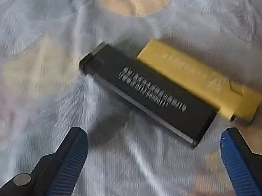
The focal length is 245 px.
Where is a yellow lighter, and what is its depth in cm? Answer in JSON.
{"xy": [200, 83], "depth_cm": 13.5}
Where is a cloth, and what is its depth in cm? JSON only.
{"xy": [4, 26], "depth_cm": 15.4}
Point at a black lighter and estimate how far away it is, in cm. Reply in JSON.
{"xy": [151, 95], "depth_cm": 12.7}
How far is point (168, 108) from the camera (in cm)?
12.4
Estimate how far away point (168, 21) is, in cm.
17.4
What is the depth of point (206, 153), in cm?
12.2
